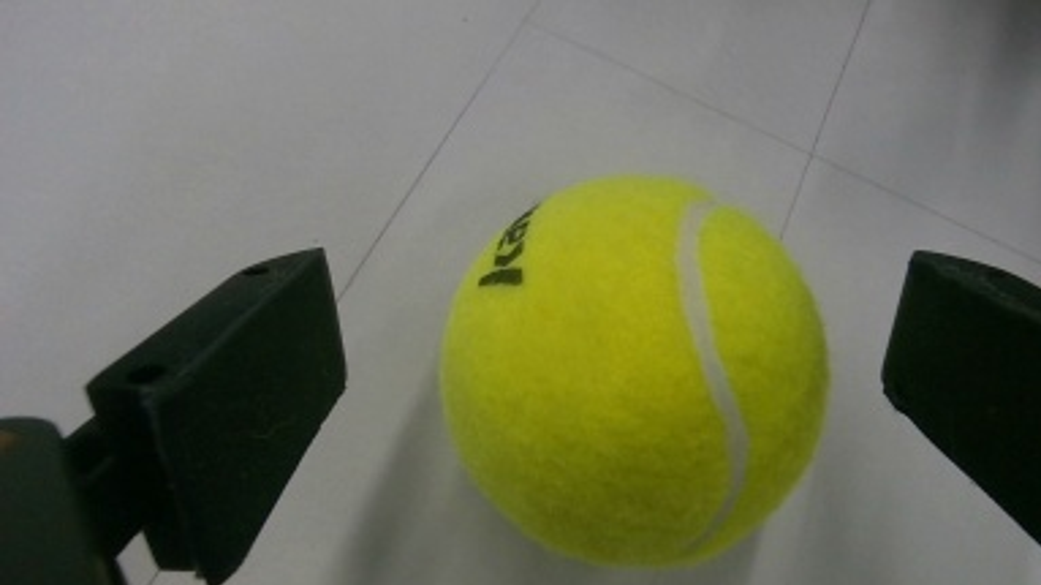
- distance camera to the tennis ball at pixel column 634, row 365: 7.6 cm
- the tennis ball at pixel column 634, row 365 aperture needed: 5.9 cm
